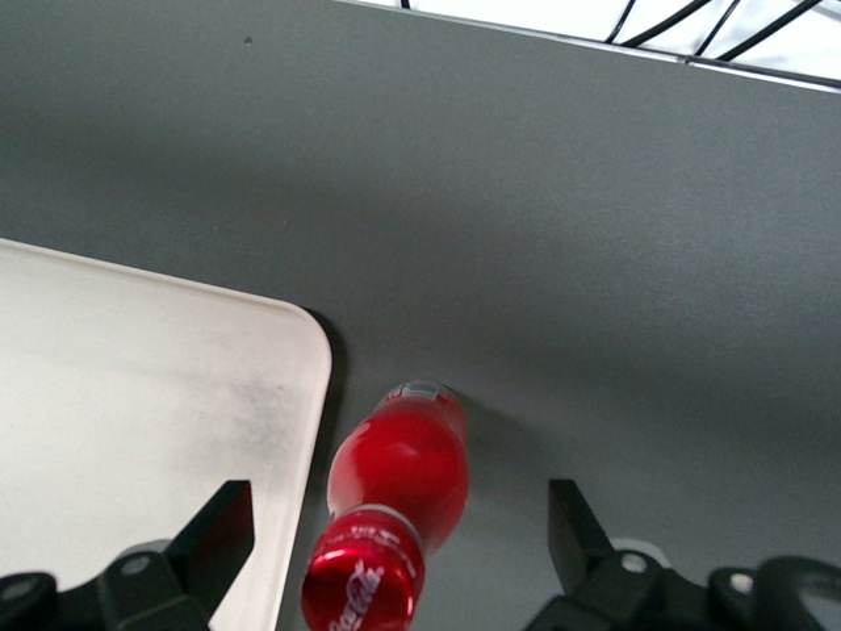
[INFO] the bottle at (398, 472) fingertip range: 0.5 cm
